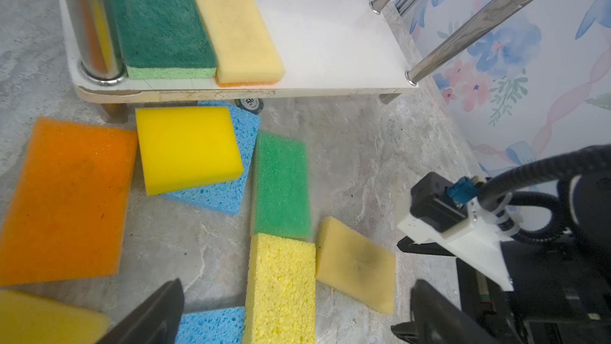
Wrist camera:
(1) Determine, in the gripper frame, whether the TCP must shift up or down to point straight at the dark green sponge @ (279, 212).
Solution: Down
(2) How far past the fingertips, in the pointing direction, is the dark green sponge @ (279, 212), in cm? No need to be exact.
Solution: 15 centimeters
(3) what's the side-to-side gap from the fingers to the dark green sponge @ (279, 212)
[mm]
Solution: Left 16 millimeters
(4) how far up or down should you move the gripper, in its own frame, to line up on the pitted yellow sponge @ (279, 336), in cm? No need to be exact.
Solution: Down 14 centimeters
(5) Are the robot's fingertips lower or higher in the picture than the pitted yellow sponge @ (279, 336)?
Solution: Higher
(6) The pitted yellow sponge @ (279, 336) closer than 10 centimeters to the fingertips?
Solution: No
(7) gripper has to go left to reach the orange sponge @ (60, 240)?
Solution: Yes
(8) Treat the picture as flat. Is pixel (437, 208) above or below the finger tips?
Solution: Above
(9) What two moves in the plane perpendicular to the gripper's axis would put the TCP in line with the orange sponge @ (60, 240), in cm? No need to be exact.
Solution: Left 17 centimeters, down 4 centimeters
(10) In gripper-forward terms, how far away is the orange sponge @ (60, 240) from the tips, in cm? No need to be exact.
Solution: 7 centimeters
